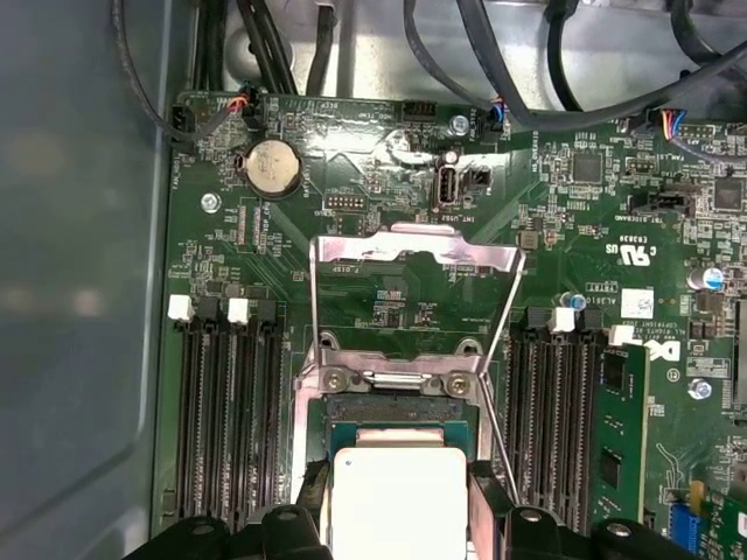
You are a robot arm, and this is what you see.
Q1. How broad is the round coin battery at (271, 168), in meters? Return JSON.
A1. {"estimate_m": 0.02}

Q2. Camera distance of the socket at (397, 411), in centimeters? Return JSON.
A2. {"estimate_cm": 15}

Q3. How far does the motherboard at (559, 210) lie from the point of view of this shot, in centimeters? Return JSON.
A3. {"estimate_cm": 18}

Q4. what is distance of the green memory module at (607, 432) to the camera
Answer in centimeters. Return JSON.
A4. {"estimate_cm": 17}

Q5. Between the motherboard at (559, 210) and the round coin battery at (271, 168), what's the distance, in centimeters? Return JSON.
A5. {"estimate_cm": 11}

